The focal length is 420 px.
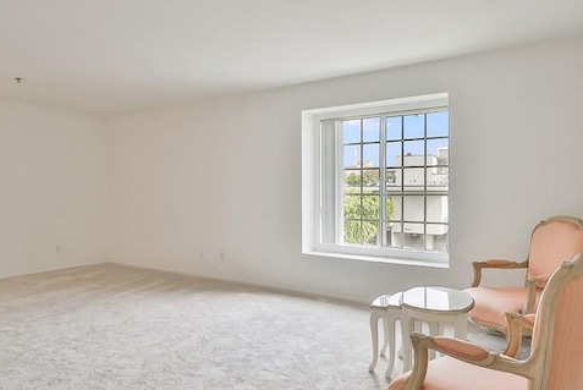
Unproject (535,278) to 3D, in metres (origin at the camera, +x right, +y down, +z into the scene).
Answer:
(1.68, 0.58, 3.02)

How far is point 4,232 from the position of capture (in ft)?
18.3

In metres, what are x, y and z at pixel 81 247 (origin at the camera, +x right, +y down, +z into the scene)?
(-3.39, 0.84, 6.54)

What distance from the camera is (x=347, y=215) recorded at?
5.01m

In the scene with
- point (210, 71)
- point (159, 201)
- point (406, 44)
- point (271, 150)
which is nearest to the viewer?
point (406, 44)

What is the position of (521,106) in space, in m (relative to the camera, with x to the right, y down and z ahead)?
(1.93, -0.74, 3.79)

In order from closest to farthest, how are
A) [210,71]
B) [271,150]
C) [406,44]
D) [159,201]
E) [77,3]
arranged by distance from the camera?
[77,3]
[406,44]
[210,71]
[271,150]
[159,201]

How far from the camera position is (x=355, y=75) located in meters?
4.60

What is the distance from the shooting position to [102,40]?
340 cm

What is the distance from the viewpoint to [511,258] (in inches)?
151

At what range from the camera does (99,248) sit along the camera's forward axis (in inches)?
268

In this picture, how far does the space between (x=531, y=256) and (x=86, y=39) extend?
388 centimetres

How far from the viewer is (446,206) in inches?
172

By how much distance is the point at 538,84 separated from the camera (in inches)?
146

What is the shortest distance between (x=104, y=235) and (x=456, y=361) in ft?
20.8

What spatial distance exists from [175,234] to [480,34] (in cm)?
449

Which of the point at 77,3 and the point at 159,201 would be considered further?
the point at 159,201

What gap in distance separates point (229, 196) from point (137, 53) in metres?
2.27

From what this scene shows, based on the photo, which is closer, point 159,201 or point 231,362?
point 231,362

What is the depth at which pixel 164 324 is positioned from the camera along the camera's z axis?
3.66 m

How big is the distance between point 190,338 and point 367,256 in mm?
2226

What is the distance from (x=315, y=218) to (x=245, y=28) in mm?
2518

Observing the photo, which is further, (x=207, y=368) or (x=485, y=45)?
(x=485, y=45)
